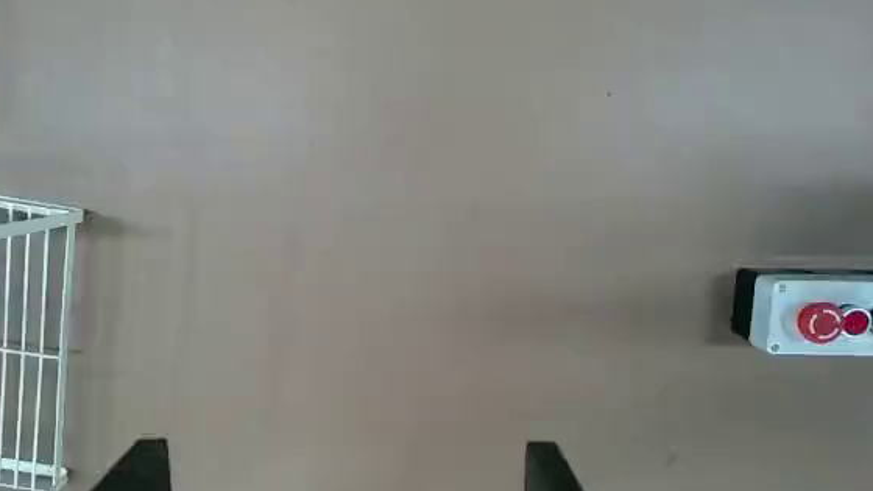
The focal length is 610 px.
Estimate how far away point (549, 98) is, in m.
0.596
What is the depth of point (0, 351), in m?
0.649
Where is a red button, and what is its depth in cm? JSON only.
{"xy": [822, 323], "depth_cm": 53.5}
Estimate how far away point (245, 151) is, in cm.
61.2
